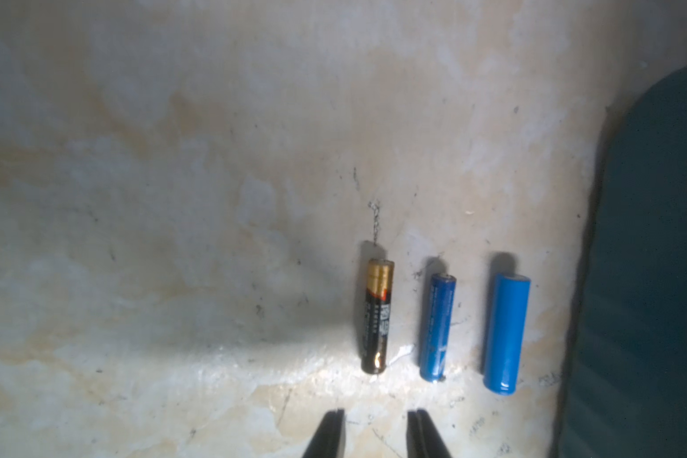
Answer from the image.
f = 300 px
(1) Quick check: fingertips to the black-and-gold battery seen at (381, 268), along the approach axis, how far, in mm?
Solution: Approximately 36 mm.
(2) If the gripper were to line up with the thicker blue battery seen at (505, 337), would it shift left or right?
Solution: Right.
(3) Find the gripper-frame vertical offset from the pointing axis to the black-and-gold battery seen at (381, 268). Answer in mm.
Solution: Up 33 mm.
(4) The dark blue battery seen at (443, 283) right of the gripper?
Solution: Yes.
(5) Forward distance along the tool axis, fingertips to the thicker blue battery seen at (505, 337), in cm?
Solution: Approximately 3.5 cm.
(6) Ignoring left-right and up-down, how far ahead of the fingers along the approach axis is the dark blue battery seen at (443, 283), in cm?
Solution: Approximately 3.9 cm.
